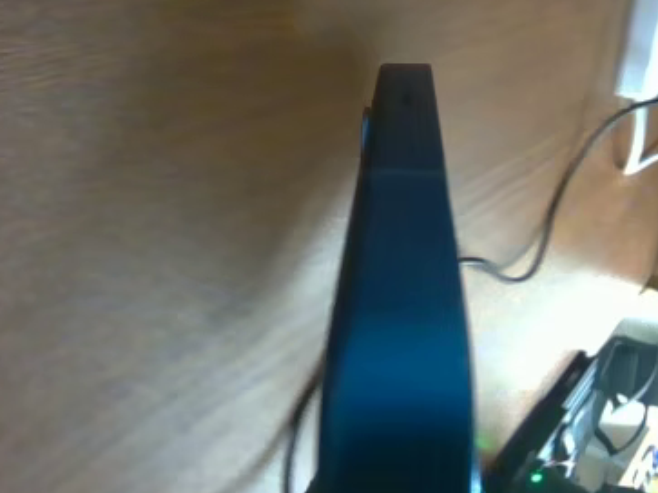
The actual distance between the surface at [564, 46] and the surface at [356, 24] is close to 21 centimetres.
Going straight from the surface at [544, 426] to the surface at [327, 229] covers 46 centimetres.
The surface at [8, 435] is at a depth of 18 centimetres.
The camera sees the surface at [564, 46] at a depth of 37 centimetres.
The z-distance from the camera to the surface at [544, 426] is 60 centimetres.
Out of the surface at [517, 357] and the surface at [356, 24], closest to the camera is the surface at [356, 24].
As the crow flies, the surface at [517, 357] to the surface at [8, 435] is 41 centimetres.
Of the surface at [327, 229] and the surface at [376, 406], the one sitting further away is the surface at [327, 229].
